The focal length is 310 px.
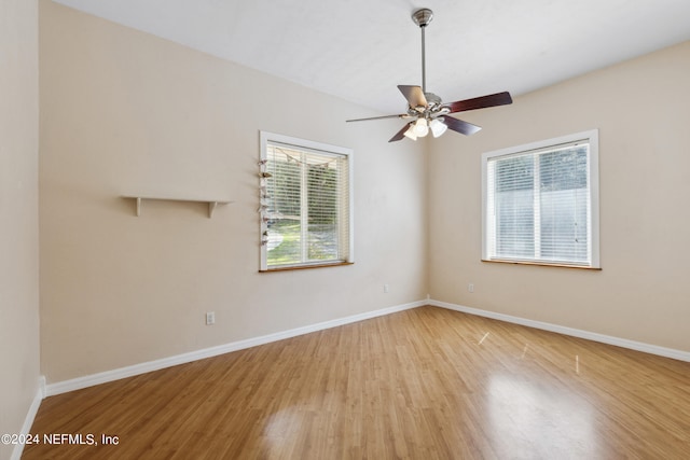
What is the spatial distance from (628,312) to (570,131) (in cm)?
216

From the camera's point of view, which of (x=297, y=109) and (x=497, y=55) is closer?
(x=497, y=55)

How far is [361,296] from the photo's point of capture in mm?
4477

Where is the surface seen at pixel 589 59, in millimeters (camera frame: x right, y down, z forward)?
(2620, -1828, 3309)

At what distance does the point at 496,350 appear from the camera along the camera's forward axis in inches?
130

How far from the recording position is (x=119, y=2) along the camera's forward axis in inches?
97.0

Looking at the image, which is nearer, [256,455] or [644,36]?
[256,455]

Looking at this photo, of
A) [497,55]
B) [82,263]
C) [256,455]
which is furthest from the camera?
[497,55]

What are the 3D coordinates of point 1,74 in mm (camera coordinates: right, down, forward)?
(-1730, -782, 1554)

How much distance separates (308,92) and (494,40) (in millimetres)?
2139

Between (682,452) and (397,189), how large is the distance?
3900mm

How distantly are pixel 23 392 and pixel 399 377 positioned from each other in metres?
2.59

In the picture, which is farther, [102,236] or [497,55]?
[497,55]

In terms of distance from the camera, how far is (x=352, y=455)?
1744 millimetres

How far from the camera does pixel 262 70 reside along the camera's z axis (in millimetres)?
3547

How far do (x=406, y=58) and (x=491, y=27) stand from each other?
0.83 meters

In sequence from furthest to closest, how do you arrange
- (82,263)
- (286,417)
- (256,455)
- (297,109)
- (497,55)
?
(297,109), (497,55), (82,263), (286,417), (256,455)

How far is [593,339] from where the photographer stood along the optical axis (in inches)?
140

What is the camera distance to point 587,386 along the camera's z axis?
2516mm

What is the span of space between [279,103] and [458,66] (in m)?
2.09

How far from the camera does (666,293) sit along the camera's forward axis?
3.12m

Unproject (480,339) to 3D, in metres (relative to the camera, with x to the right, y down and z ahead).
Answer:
(1.59, 1.29, 3.63)

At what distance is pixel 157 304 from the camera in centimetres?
289
